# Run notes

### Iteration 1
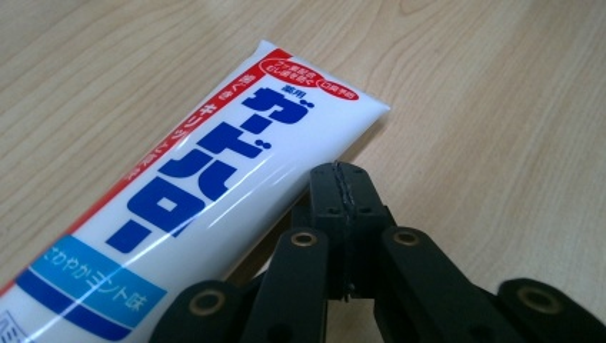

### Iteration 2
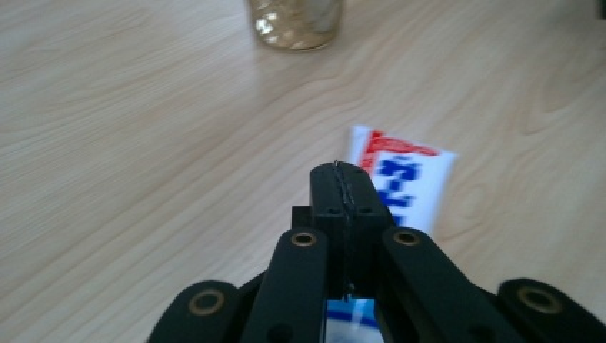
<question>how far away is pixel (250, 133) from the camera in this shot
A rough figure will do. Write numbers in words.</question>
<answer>Twenty centimetres.</answer>
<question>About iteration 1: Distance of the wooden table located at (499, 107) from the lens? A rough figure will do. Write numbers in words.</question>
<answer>Thirteen centimetres.</answer>
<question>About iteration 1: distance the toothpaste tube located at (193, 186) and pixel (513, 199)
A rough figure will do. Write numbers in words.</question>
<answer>Eleven centimetres.</answer>
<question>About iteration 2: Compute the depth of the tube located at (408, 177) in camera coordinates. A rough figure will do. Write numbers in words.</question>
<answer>Eighteen centimetres.</answer>
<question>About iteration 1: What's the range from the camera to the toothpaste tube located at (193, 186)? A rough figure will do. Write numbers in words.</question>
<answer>Ten centimetres.</answer>
